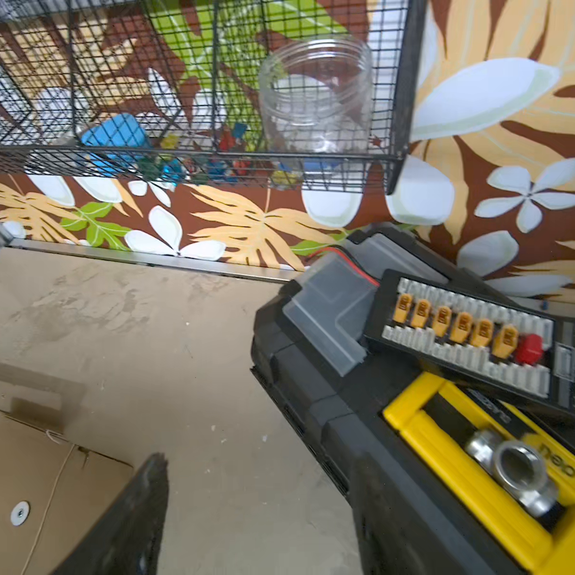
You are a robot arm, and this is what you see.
<question>Advance the TCP 66 millimetres along its approach direction: would it remain short of the toolbox at x=352, y=402? Yes or no?</question>
<answer>Yes.</answer>
<question>Looking at the image, how far left or right of the fingertips is the toolbox at x=352, y=402?</question>
<answer>72 millimetres to the right.</answer>
